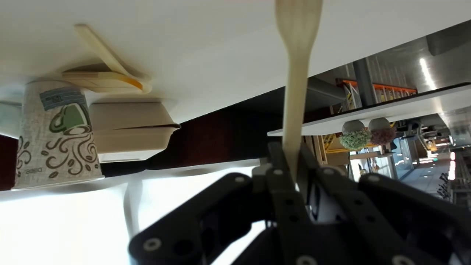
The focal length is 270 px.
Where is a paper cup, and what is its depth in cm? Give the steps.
Position in the image: (57, 162)
Endpoints: (47, 81), (58, 185)
Size in pixels = sqrt((58 - 47)**2 + (185 - 81)**2) = 105 px
True size ~ 11.5 cm
Depth = focal length * true size / size in pixels = 270 * 11.5 / 105 = 29.6 cm
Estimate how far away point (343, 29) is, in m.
0.284
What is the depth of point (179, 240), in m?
0.084
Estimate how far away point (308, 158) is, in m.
0.144
